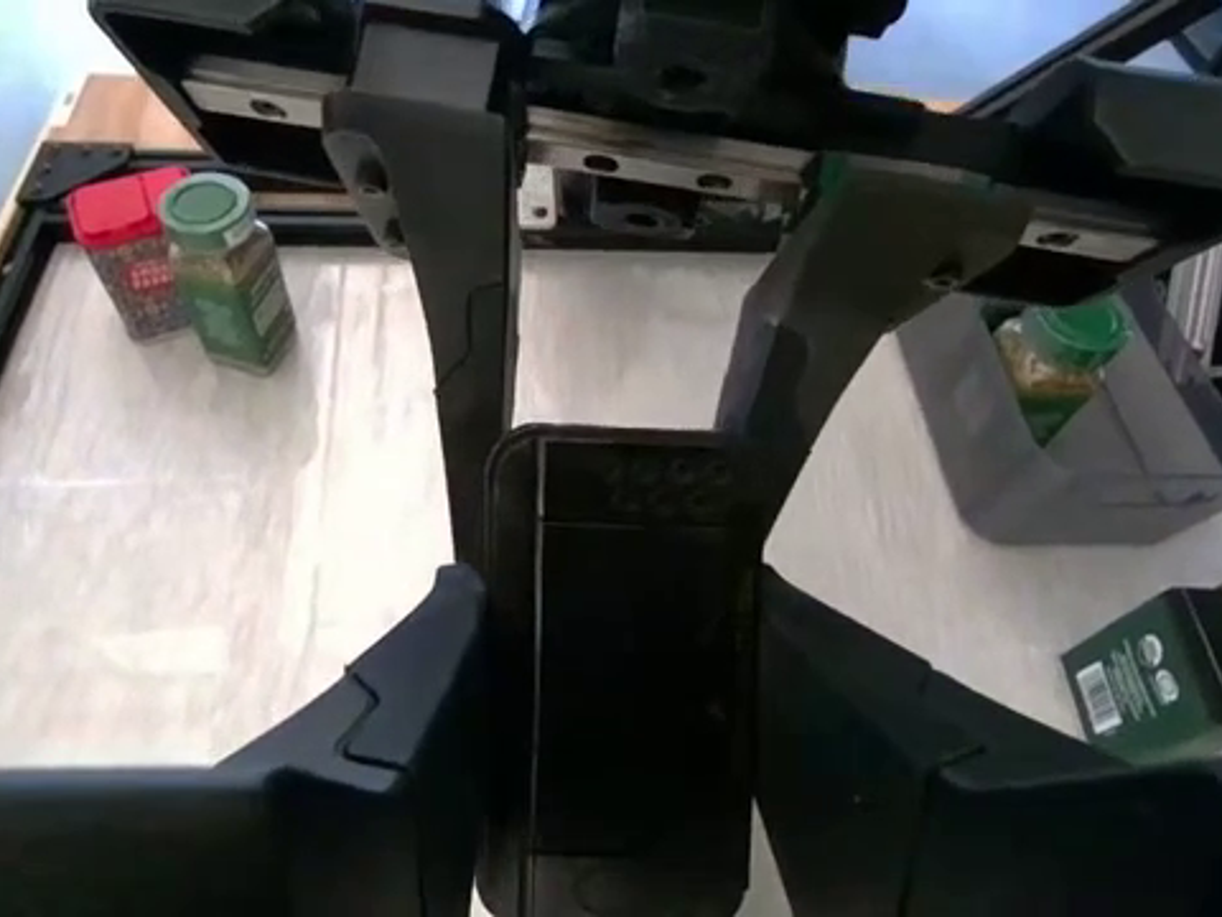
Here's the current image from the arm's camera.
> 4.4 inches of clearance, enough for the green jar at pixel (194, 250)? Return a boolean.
True
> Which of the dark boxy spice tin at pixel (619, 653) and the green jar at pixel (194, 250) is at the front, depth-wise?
dark boxy spice tin
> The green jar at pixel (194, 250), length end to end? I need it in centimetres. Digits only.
11.1
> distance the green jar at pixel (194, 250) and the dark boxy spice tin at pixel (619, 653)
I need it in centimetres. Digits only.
37.9
